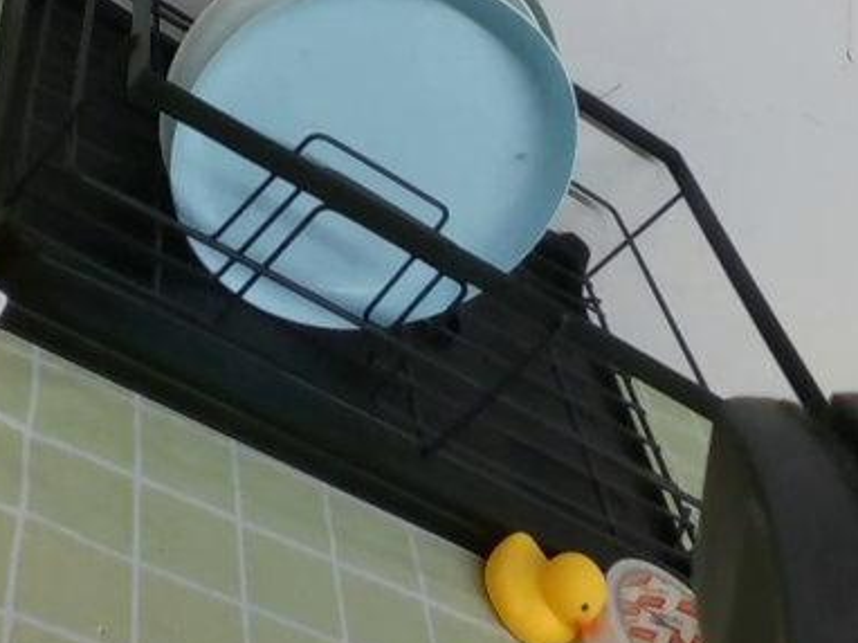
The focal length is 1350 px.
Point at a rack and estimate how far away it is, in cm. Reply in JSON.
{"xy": [470, 459], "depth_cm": 66.4}
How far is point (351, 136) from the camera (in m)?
0.665
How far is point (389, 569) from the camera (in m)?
0.598
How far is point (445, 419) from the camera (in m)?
0.681
